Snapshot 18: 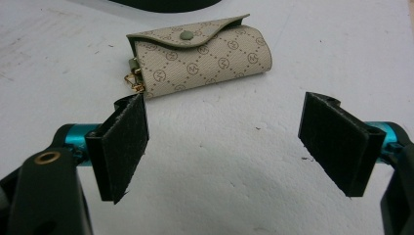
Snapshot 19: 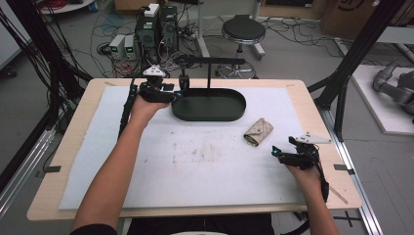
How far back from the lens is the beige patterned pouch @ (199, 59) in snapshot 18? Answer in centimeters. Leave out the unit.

15.6

